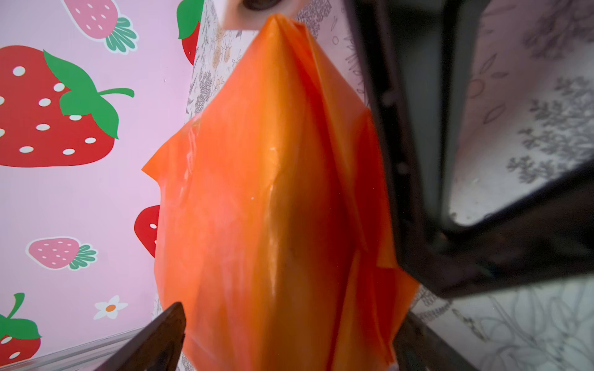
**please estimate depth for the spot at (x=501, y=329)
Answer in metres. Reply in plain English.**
The spot at (x=501, y=329) lies at roughly 0.080 m from the camera.

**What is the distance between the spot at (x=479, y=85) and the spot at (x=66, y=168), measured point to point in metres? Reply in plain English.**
The spot at (x=479, y=85) and the spot at (x=66, y=168) are 0.539 m apart.

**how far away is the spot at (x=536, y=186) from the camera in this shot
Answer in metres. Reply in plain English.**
Measured from the camera, the spot at (x=536, y=186) is 0.075 m away.

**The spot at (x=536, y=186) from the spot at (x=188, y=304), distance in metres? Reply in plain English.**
distance from the spot at (x=536, y=186) to the spot at (x=188, y=304) is roughly 0.172 m

